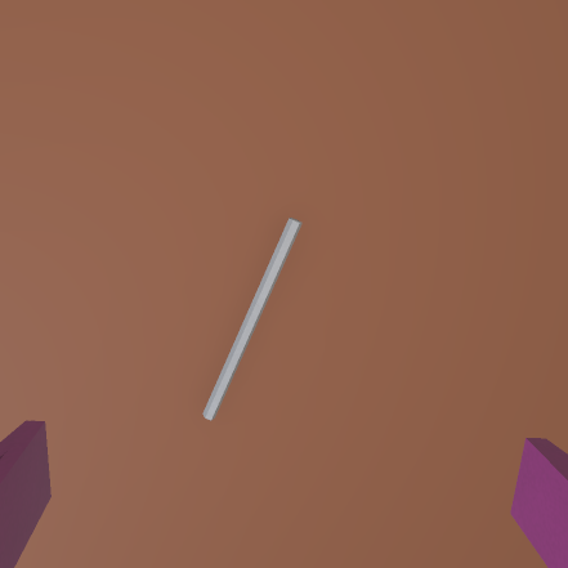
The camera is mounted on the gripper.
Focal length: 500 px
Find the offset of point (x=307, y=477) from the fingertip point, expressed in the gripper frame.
1.6 cm to the right, 5.4 cm down and 6.9 cm forward

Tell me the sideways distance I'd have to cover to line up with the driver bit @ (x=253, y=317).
0.5 cm to the left

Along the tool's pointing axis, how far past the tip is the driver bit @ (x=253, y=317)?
6.5 cm

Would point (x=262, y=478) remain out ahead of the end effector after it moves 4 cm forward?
yes

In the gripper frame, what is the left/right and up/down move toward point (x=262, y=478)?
0.0 cm to the left and 5.5 cm down

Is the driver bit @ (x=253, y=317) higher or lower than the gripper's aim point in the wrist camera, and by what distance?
0.9 cm up

